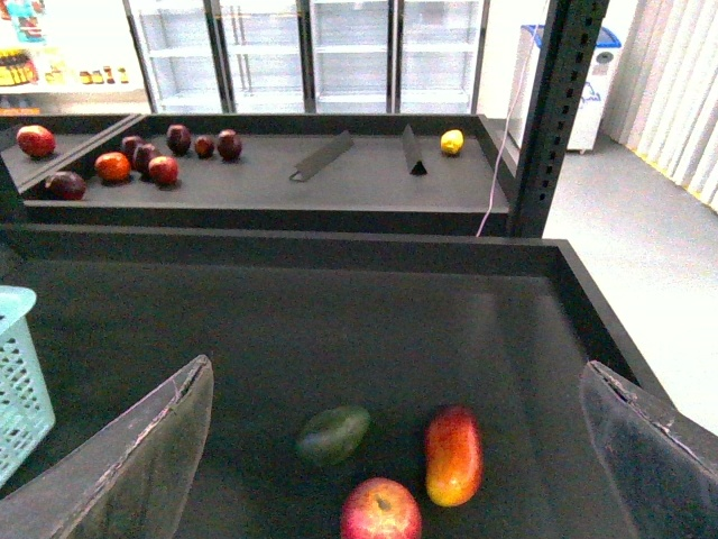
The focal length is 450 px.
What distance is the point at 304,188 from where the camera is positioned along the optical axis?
113.5 centimetres

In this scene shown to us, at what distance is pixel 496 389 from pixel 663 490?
55.9 centimetres

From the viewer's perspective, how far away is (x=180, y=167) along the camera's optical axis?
4.124ft

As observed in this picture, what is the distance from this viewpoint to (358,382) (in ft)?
2.007

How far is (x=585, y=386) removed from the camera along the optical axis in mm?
100

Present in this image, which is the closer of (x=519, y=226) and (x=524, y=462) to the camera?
(x=524, y=462)

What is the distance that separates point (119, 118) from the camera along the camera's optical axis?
148.7 cm

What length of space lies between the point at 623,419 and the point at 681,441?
13 mm

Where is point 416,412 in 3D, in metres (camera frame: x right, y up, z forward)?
(0.073, -0.174, 0.565)

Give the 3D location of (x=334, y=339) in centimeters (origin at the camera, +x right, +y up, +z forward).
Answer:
(-3.8, -10.0, 69.1)

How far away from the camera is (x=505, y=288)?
807mm

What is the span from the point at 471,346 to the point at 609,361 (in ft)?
0.615

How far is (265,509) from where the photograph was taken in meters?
0.465

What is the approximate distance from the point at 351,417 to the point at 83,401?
35.6cm

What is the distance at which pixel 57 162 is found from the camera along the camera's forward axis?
114.5 cm

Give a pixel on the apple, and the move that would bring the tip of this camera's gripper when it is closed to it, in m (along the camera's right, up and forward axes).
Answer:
[380,511], offset (0.012, -0.197, 0.312)

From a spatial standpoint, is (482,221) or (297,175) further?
(297,175)

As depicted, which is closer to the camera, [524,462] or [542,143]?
[524,462]
